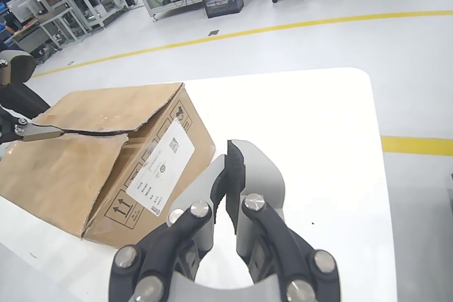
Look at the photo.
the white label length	0.125 metres
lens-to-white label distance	0.284 metres
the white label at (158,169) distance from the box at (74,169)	0.104 metres
